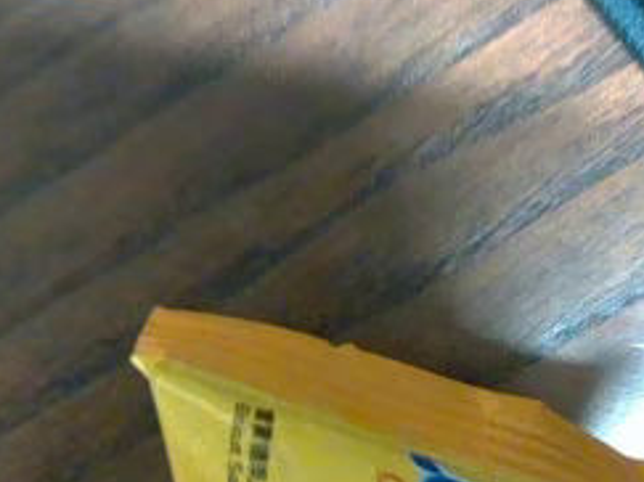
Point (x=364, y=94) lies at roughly 10 cm from the camera.
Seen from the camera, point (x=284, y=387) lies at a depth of 7 cm.
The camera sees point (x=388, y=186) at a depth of 10 cm.
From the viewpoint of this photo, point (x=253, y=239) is 10 cm away.
